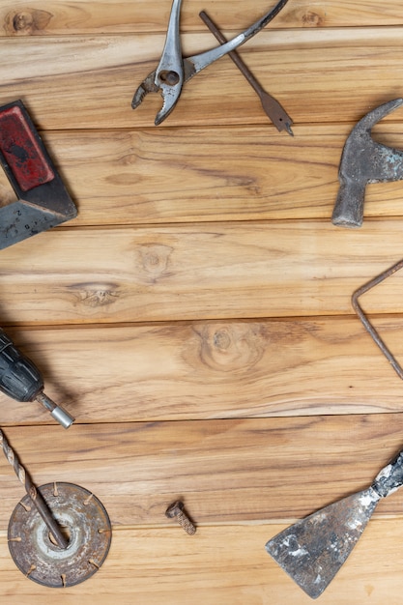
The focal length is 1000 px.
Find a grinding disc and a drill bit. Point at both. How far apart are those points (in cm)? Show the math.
Grinding disc: pixel (74, 528), depth ≈ 101.3 cm
Drill bit: pixel (254, 83), depth ≈ 100.6 cm
Difference across the image ≈ 48.4 cm
Depth difference = 101.3 - 100.6 = 0.7 cm
Distance = √(difference across the image² + depth difference²) = √(48.4² + 0.7²) = 48.4 cm
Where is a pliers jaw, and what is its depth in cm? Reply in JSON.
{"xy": [164, 89], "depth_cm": 99.5}
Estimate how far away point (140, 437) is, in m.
1.02
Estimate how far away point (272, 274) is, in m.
1.02
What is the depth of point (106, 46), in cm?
101.2
